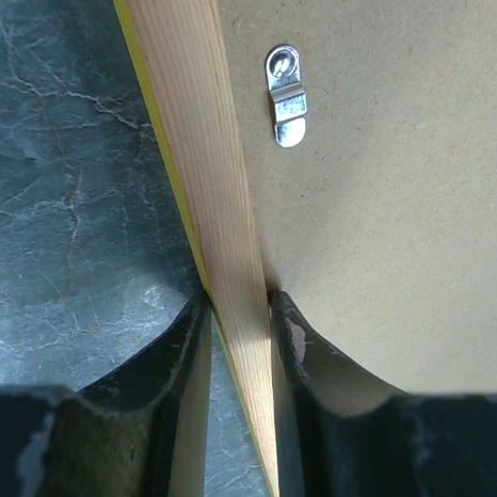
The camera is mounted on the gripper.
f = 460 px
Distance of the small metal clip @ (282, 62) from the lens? 10.4 cm
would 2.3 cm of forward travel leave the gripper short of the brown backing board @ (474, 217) yes
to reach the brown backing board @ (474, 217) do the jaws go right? yes
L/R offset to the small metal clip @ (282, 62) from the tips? right 1.0 cm
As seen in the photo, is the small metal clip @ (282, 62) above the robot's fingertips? yes
